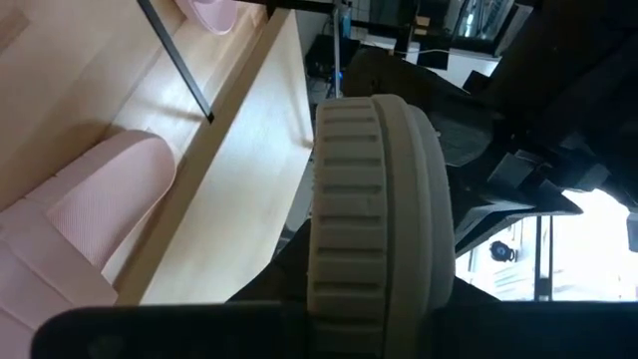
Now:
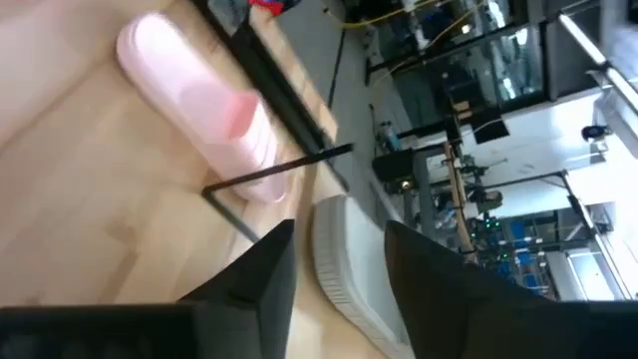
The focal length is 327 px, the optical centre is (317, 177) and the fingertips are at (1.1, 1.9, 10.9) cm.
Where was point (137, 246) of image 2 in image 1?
[29, 11]
